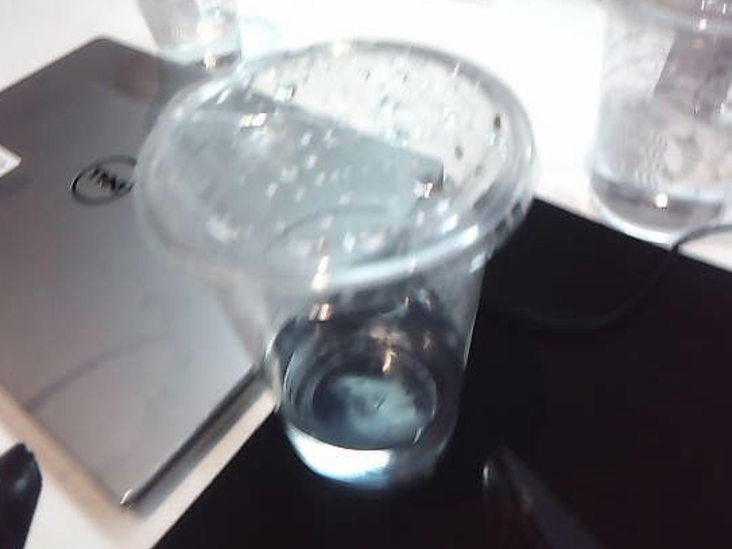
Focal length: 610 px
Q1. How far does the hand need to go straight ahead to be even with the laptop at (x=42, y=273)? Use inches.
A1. 7.6 inches.

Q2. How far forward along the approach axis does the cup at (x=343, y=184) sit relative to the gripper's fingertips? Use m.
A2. 0.060 meters.

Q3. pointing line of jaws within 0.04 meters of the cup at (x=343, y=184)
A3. Yes.

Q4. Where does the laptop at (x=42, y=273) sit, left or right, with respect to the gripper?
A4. Left.

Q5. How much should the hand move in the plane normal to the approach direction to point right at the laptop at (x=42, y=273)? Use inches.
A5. 5.4 inches left; 4.0 inches down.

